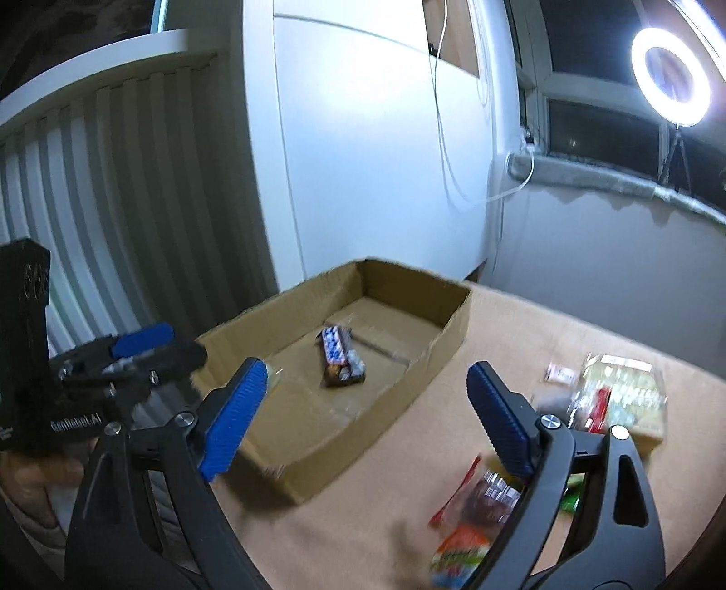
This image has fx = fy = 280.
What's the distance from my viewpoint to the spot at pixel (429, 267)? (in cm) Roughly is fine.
around 55 cm
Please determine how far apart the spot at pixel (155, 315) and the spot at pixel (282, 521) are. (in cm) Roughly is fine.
around 32 cm
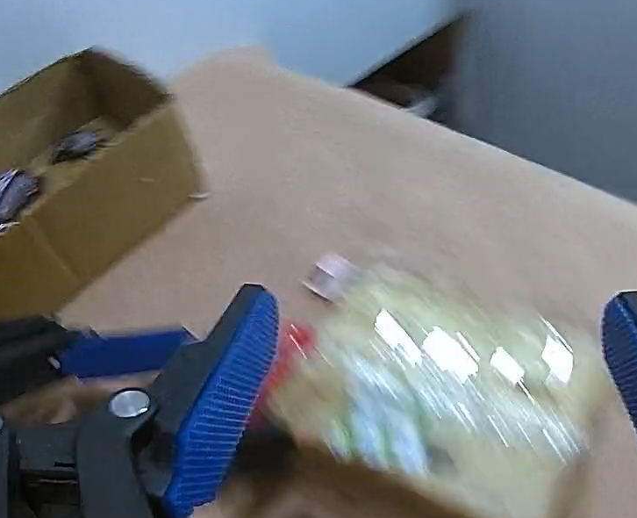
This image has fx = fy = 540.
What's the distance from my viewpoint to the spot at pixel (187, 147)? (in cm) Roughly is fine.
around 30 cm
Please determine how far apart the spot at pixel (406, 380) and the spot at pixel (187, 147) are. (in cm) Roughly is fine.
around 19 cm
